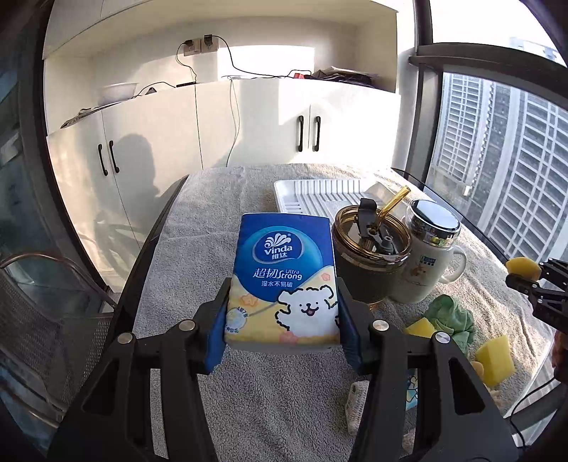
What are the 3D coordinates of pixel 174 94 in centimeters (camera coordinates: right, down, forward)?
(-35.5, -43.8, 56.4)

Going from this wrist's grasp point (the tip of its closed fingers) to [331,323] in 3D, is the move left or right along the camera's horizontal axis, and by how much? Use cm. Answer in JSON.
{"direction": "right", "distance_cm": 2.1}

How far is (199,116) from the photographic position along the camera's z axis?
627 mm

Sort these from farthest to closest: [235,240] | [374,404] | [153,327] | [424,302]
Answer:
[235,240], [424,302], [153,327], [374,404]

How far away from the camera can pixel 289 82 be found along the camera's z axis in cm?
61.2

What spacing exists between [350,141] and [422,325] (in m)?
0.738

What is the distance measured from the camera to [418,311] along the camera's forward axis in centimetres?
23.9

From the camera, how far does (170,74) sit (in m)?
0.800

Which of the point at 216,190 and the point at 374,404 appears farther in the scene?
the point at 216,190

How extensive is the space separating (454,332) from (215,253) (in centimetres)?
34.5

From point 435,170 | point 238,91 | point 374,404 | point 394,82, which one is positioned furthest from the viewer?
point 435,170

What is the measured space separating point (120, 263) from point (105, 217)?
281 millimetres

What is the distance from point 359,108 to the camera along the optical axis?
2.270 ft

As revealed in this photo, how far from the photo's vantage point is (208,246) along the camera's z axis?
1.142 ft

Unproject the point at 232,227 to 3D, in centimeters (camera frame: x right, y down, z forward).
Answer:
(-9.0, 0.0, 39.4)

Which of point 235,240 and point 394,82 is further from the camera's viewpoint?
point 394,82

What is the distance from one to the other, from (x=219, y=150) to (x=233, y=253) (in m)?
0.502

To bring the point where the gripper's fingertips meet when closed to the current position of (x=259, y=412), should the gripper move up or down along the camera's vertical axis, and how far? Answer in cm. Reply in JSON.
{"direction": "down", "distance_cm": 13.8}

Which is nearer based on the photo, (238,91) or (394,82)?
(238,91)

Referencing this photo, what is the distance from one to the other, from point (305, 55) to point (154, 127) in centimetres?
81.8

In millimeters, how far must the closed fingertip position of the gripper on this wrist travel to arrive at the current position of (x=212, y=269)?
204

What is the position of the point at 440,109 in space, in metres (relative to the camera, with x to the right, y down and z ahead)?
(0.654, -0.486, 0.634)

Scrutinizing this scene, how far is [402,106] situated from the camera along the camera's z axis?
0.696 m

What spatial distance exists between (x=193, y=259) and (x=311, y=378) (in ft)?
0.795

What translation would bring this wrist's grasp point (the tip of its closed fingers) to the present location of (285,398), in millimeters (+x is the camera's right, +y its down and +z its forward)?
(3, 129, 32)

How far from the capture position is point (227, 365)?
0.190m

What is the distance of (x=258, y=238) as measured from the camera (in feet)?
0.372
